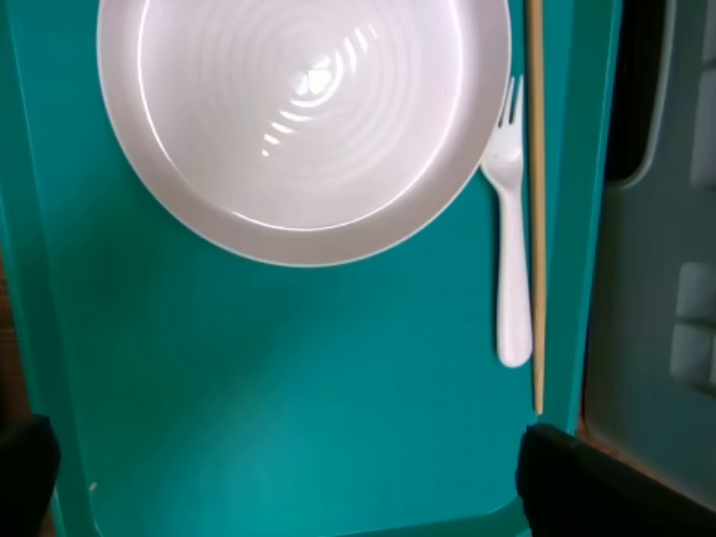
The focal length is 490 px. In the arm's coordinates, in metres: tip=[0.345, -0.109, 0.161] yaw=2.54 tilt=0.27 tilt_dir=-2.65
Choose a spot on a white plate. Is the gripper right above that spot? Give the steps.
White plate: pixel (303, 121)
Going straight down, the gripper lands at: (248, 265)
Gap right in the picture ≈ 0.026 m
Gap up in the picture ≈ 0.073 m
Picture right, in the arm's axes = (cos(yaw), sin(yaw)) = (cos(2.54), sin(2.54)) = (-0.824, 0.566)
Picture up, in the arm's axes = (-sin(yaw), cos(yaw)) = (-0.566, -0.824)
Move = gap right · picture right + gap up · picture up = 0.026 · (-0.824, 0.566) + 0.073 · (-0.566, -0.824) = (-0.063, -0.045) m
New position = tip + move = (0.345, -0.109) + (-0.063, -0.045) = (0.282, -0.154) m
Distance to move = √((-0.063)² + (-0.045)²) = 0.077 m
Lined up (within 0.02 m)? 0.077 ≥ 0.02, so no
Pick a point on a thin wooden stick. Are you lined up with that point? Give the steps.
Thin wooden stick: pixel (536, 194)
Going straight down, the gripper lands at: (248, 265)
Gap right in the picture ≈ 0.155 m
Gap up in the picture ≈ 0.038 m
Picture right, in the arm's axes = (cos(yaw), sin(yaw)) = (cos(2.54), sin(2.54)) = (-0.824, 0.566)
Picture up, in the arm's axes = (-sin(yaw), cos(yaw)) = (-0.566, -0.824)
Move = gap right · picture right + gap up · picture up = 0.155 · (-0.824, 0.566) + 0.038 · (-0.566, -0.824) = (-0.149, 0.056) m
New position = tip + move = (0.345, -0.109) + (-0.149, 0.056) = (0.196, -0.053) m
Distance to move = √((-0.149)² + 0.056²) = 0.159 m
Lined up (within 0.02 m)? 0.159 ≥ 0.02, so no
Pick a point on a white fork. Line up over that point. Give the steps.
White fork: pixel (509, 237)
Going straight down, the gripper lands at: (248, 265)
Gap right in the picture ≈ 0.139 m
Gap up in the picture ≈ 0.015 m
Picture right, in the arm's axes = (cos(yaw), sin(yaw)) = (cos(2.54), sin(2.54)) = (-0.824, 0.566)
Picture up, in the arm's axes = (-sin(yaw), cos(yaw)) = (-0.566, -0.824)
Move = gap right · picture right + gap up · picture up = 0.139 · (-0.824, 0.566) + 0.015 · (-0.566, -0.824) = (-0.123, 0.066) m
New position = tip + move = (0.345, -0.109) + (-0.123, 0.066) = (0.222, -0.043) m
Distance to move = √((-0.123)² + 0.066²) = 0.140 m
Lined up before the move (within 0.02 m)? 0.140 ≥ 0.02, so no
